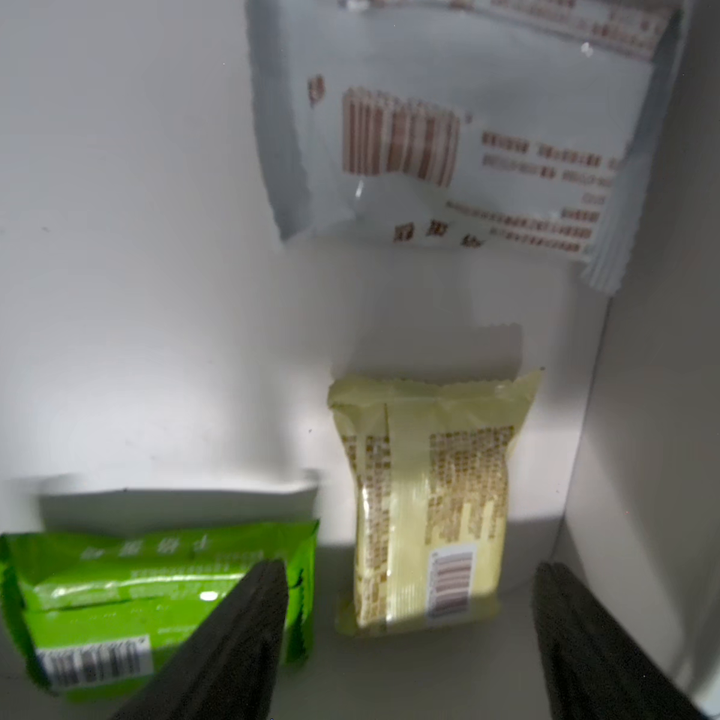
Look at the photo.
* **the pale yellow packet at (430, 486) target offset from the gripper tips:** 0.1 inches to the right, 0.5 inches up, 0.7 inches forward
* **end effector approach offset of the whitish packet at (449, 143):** 0.7 inches
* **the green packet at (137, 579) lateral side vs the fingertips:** Left
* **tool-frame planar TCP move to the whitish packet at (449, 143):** 0.2 inches to the right, 3.4 inches up
